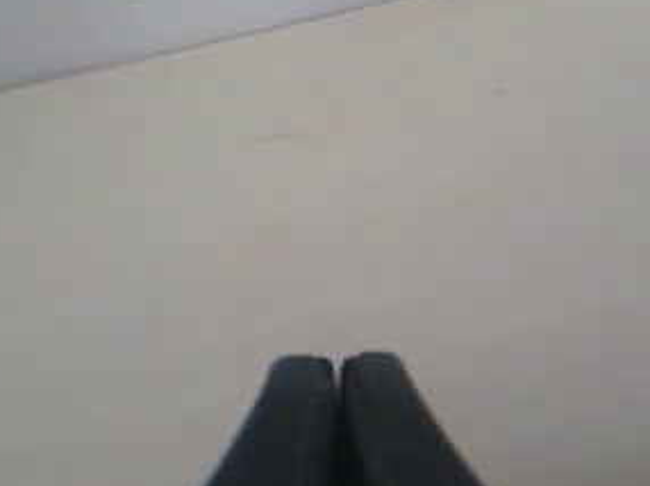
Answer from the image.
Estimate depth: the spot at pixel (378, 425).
~10.1 centimeters.
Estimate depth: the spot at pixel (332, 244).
~49.1 centimeters.
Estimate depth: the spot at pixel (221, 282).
~48.6 centimeters.
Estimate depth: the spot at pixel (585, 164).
~49.8 centimeters.
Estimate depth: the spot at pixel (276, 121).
~58.9 centimeters.
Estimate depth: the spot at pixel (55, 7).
~67.9 centimeters.
